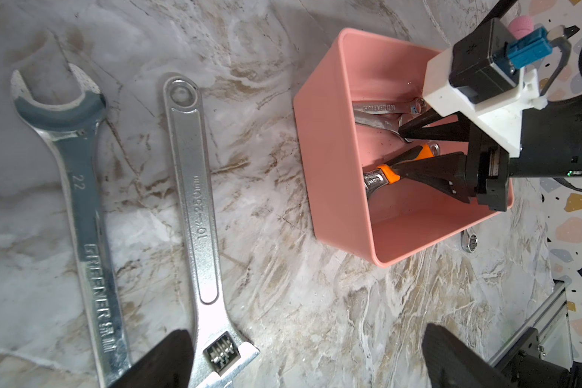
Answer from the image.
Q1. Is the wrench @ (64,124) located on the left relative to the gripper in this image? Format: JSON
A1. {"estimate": true}

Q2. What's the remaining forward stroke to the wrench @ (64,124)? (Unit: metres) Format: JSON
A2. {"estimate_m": 0.090}

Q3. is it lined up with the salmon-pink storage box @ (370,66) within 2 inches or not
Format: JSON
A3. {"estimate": false}

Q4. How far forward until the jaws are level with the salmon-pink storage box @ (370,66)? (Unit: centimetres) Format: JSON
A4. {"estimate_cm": 18.9}

